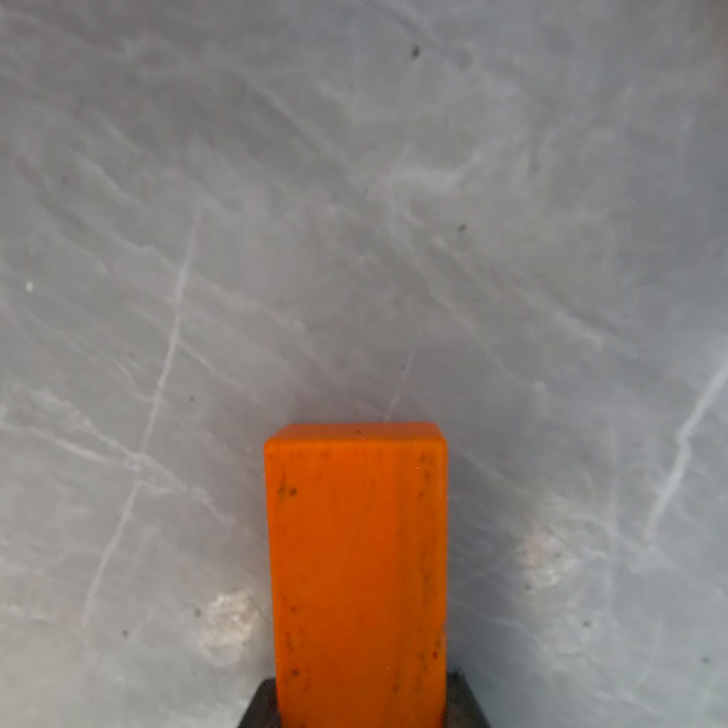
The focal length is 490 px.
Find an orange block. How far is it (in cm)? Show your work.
Position in the image: (355, 480)
Endpoints: (276, 648), (445, 648)
Size in the image = 445 - 276 = 169 px
Actual size ~ 2.8 cm
Depth = focal length * actual size / size in the image = 490 * 2.8 / 169 = 8.1 cm
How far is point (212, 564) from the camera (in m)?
0.096
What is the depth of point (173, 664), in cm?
10.0
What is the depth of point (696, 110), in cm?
7.8
